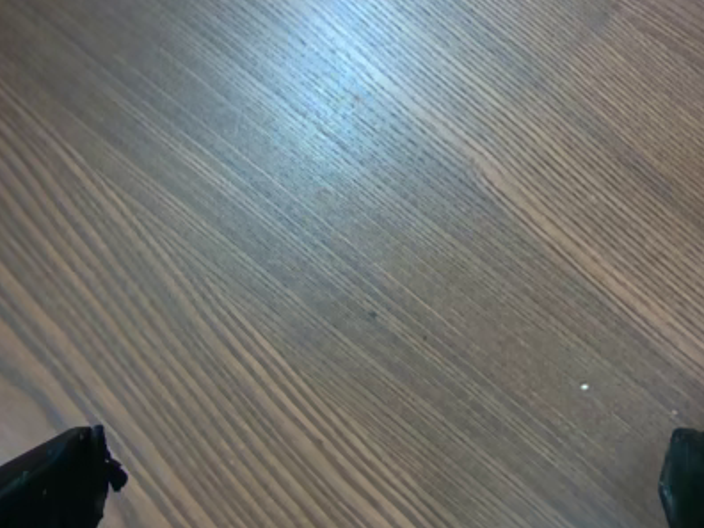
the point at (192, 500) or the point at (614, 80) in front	the point at (614, 80)
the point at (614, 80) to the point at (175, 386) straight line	253 mm
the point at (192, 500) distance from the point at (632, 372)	216 mm
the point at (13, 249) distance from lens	314 mm
